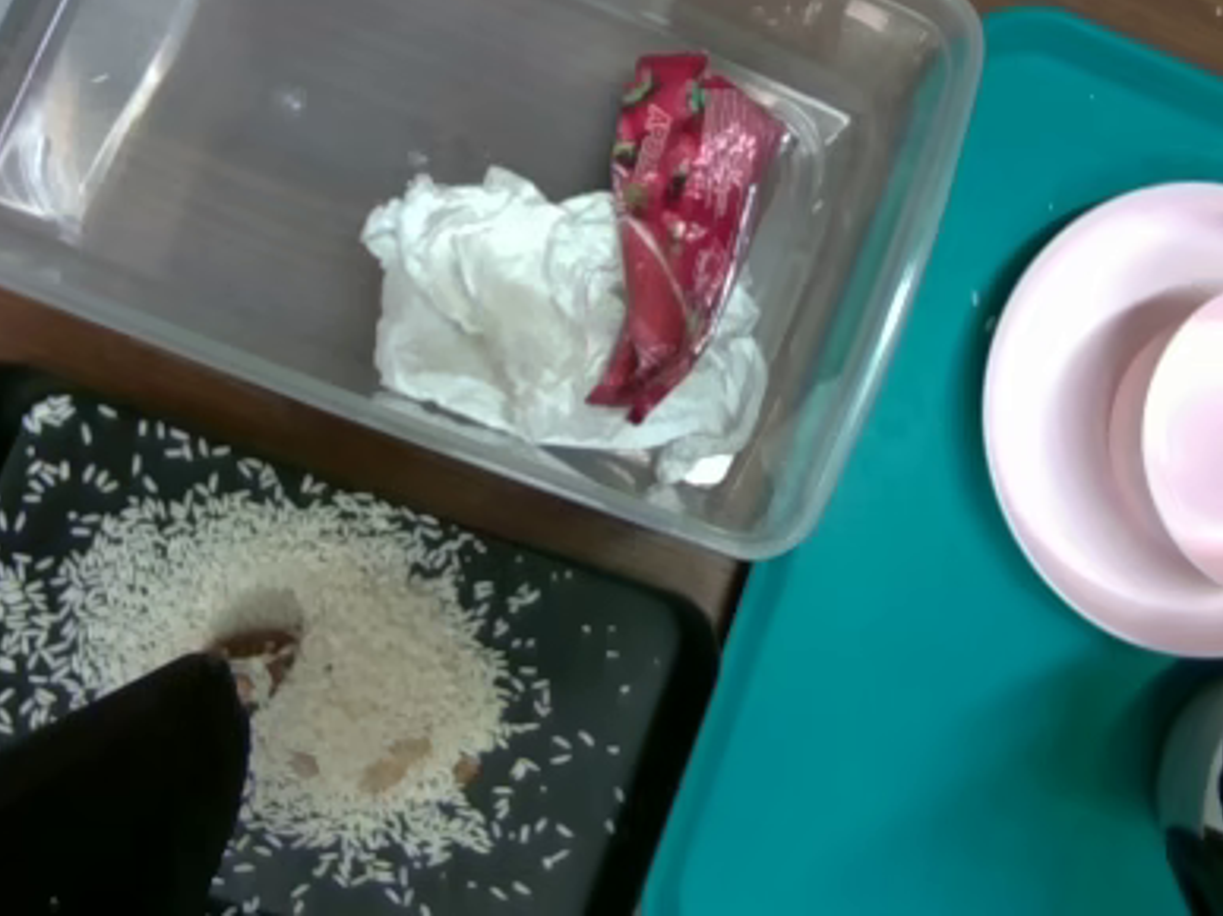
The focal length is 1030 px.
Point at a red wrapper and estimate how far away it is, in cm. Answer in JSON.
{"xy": [696, 131], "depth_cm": 35.9}
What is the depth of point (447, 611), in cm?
37.4
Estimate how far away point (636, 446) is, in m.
0.354
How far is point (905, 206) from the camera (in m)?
0.320
